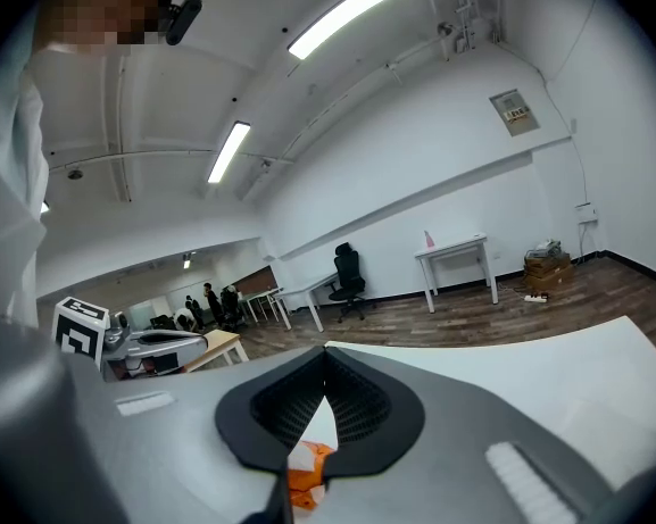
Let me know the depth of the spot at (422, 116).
approx. 1.50 meters
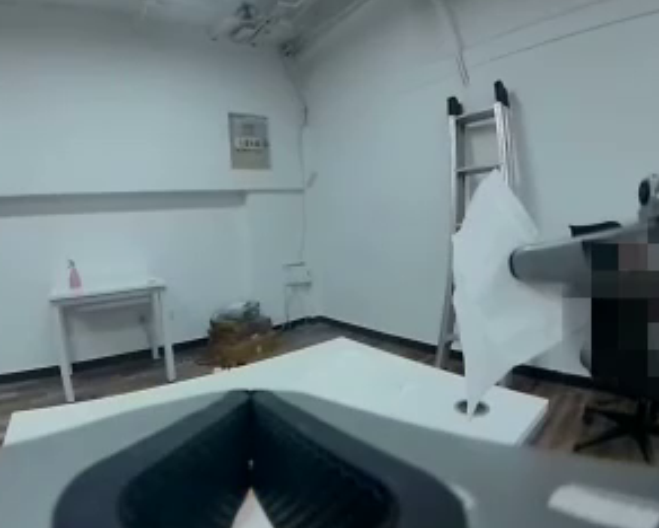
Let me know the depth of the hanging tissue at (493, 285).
approx. 0.26 meters
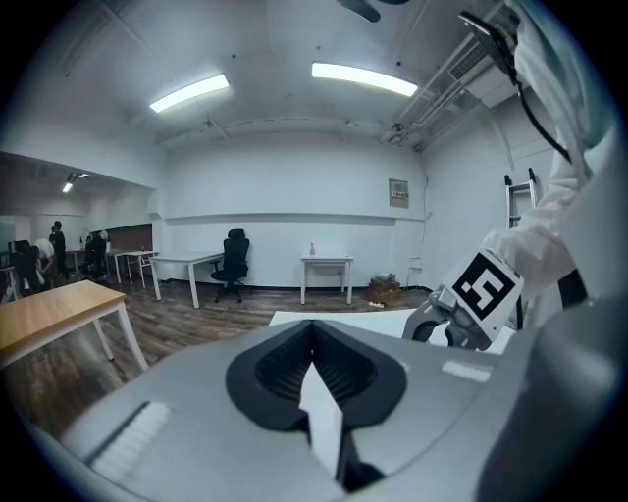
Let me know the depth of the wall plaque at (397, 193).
approx. 2.28 meters
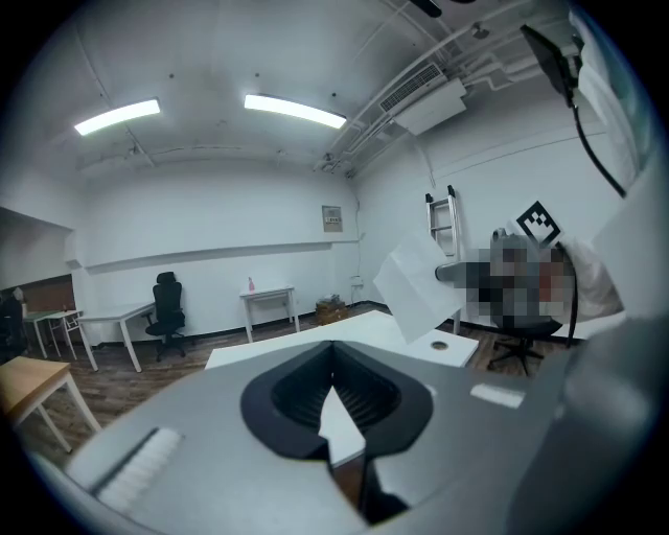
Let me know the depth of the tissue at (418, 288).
approx. 0.22 meters
